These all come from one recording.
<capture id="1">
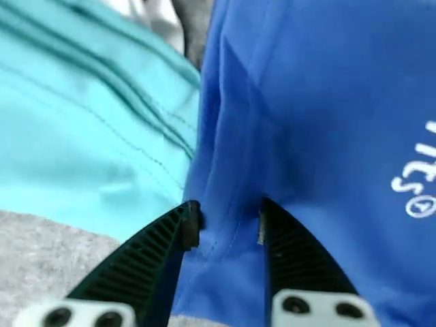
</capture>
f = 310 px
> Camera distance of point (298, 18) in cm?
9.3 cm
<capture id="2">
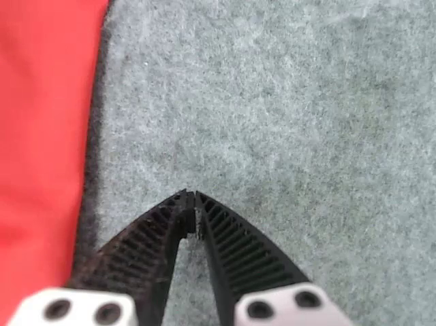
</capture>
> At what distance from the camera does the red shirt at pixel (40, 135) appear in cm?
12.5 cm
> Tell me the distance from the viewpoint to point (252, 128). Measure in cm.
13.9 cm
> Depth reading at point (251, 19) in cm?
14.1 cm
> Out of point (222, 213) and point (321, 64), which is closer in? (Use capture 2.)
point (222, 213)
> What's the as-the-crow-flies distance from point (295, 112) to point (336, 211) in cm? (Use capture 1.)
4.8 cm
